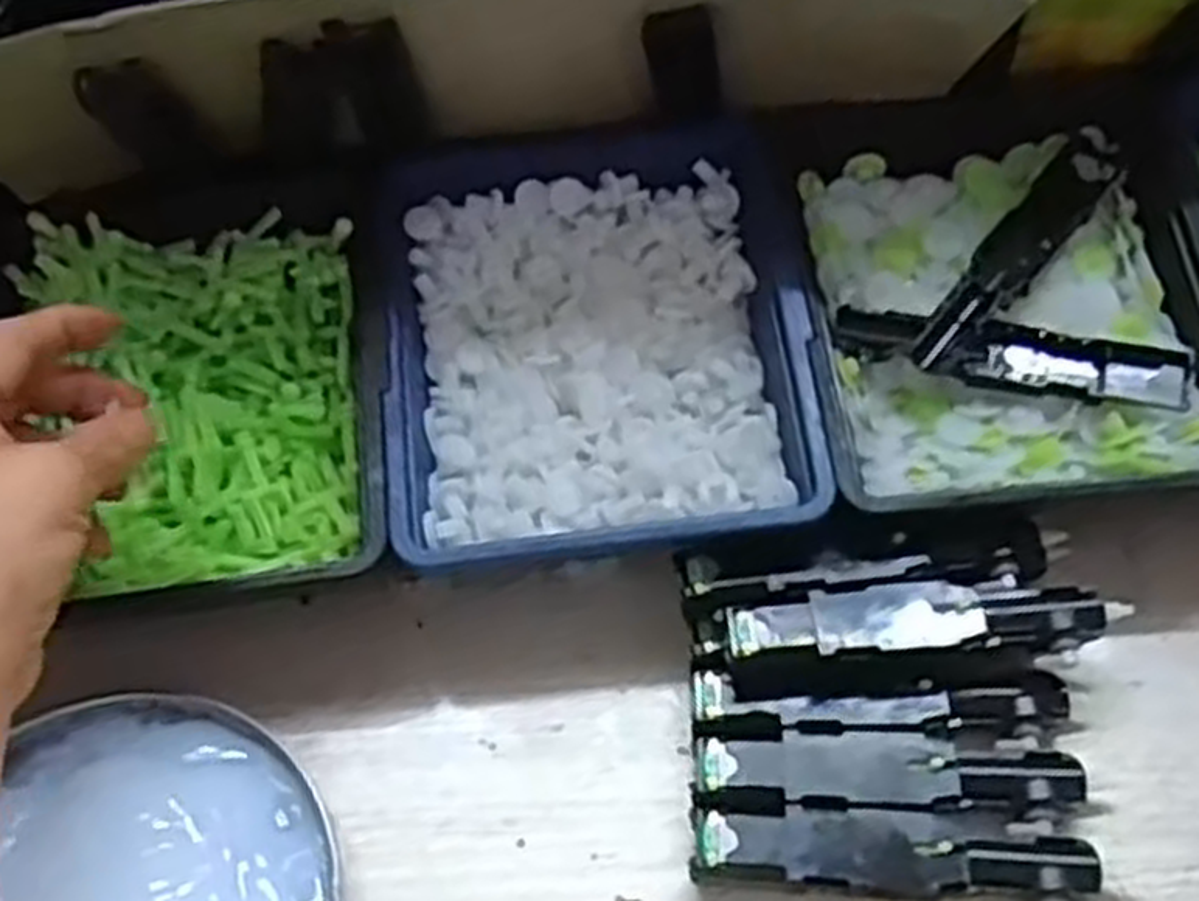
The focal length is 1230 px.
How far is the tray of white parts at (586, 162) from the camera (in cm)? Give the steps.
Edge pixels: (390, 337), (814, 337)
Real size ≈ 15.0 cm
Size in pixels = 814 - 390 = 424 px
Distance from the camera = focal length * real size / size in pixels = 1230 * 15.0 / 424 = 43.5 cm
